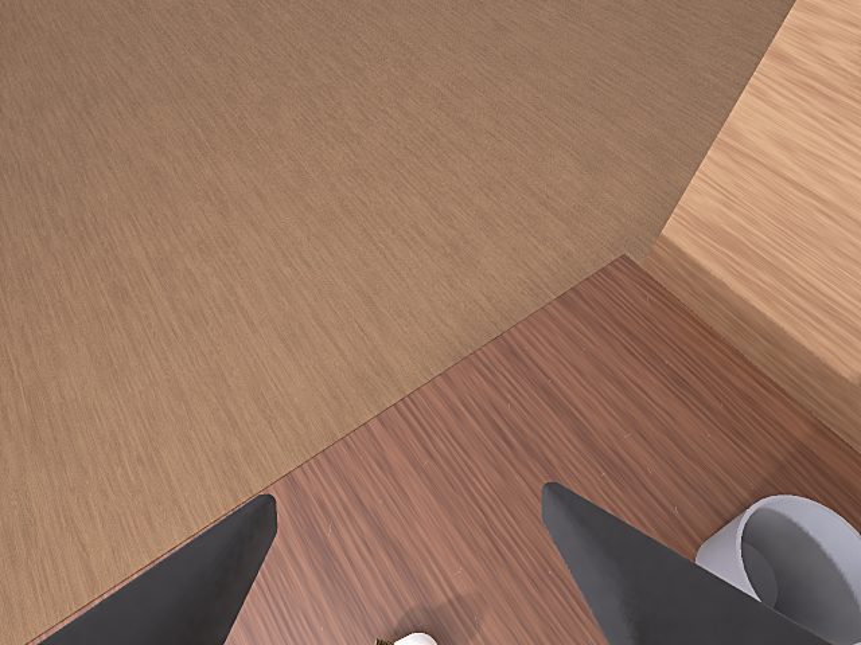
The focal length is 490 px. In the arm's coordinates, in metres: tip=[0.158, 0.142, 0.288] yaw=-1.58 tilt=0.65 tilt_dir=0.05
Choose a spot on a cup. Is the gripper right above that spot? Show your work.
Cup: pixel (794, 563)
Where the gripper would land if it went straight down: (428, 583)
Gap right in the image ≈ 0.276 m
Gap up in the image ≈ -0.001 m
Image right, in the arm's axes = (cos(yaw), sin(yaw)) = (cos(-1.58), sin(-1.58)) = (-0.009, -1.000)
Image up, in the arm's axes = (-sin(yaw), cos(yaw)) = (1.000, -0.009)
Move = gap right × image right + gap up × image up = 0.276 × (-0.009, -1.000) + (-0.001) × (1.000, -0.009) = (-0.003, -0.276) m
Goal = tip + move = (0.158, 0.142) + (-0.003, -0.276) = (0.155, -0.134) m
Length of the move = √((-0.003)² + (-0.276)²) = 0.276 m
Lined up (within 0.02 m)? 0.276 ≥ 0.02, so no
